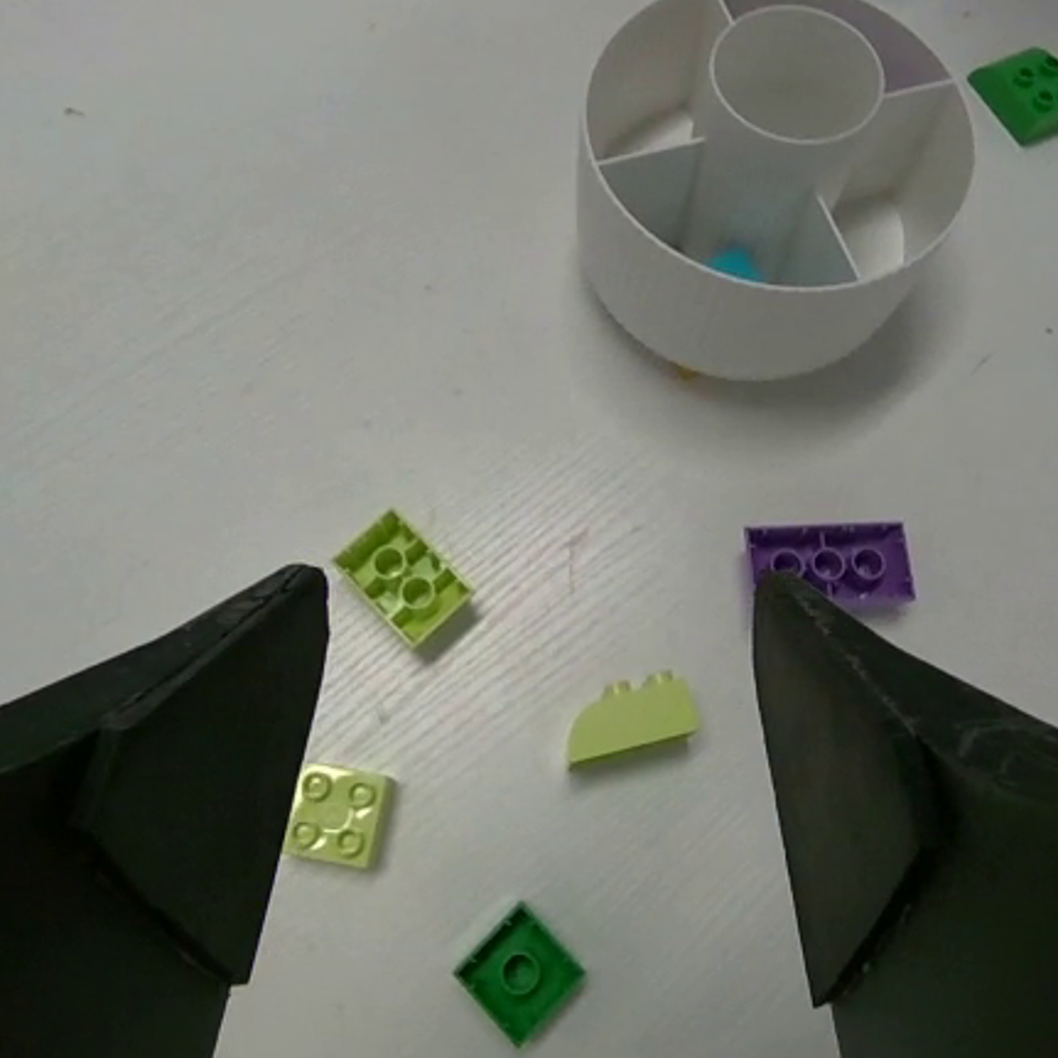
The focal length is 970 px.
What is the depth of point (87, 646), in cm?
37.0
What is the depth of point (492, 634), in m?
0.379
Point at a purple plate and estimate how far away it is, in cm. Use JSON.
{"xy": [830, 563], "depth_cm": 37.8}
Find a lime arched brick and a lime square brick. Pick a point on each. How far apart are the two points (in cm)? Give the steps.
Lime arched brick: at (632, 722), depth ≈ 33.7 cm
Lime square brick: at (406, 575), depth ≈ 36.7 cm
Offset across the image ≈ 9.7 cm
Depth offset = 36.7 - 33.7 = 3.0 cm
Straight-line distance = sqrt(offset across the image^2 + depth offset^2) = sqrt(9.7^2 + 3.0^2) = 10.2 cm
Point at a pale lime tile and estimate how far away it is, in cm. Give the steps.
Position in the image: (339, 816)
Opposite edges: (328, 863), (349, 770)
Apparent size = sqrt((349 - 328)^2 + (863 - 770)^2) = 95 px
Physical size ≈ 3.2 cm
Distance from the camera = focal length * physical size / apparent size = 970 * 3.2 / 95 = 32.7 cm
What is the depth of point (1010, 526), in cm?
40.4
